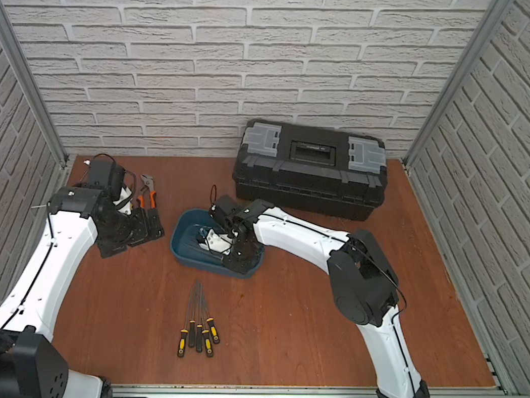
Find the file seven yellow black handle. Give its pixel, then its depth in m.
(235, 263), 0.860 m
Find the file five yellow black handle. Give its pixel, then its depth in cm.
(214, 334), 85.6 cm
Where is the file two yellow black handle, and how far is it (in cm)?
(191, 325), 87.2 cm
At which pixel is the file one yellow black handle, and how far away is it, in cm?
(181, 344), 84.1 cm
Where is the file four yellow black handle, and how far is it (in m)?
(209, 347), 0.837 m
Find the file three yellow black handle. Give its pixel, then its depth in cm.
(199, 330), 86.7 cm
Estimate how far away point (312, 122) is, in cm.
116.2
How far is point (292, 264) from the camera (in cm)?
99.7
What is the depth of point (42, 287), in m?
0.45
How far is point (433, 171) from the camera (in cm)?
115.0
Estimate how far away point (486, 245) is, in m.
0.92
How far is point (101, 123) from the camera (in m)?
1.17
